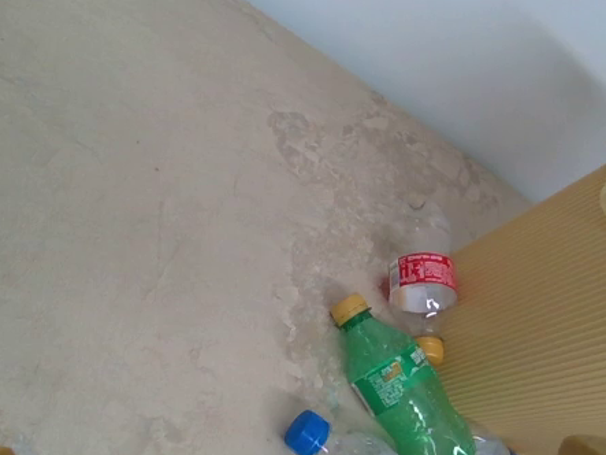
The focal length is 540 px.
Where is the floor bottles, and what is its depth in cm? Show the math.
Location: (398, 396)
Opposite edges: (368, 409), (432, 366)
Size in the image = sqrt((432 - 368)^2 + (409 - 366)^2) = 77 px
Real size: about 6.1 cm
Distance = focal length * real size / size in the image = 540 * 6.1 / 77 = 42.8 cm
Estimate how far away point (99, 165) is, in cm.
37.9
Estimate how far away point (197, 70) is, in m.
0.48
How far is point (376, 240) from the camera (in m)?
0.54
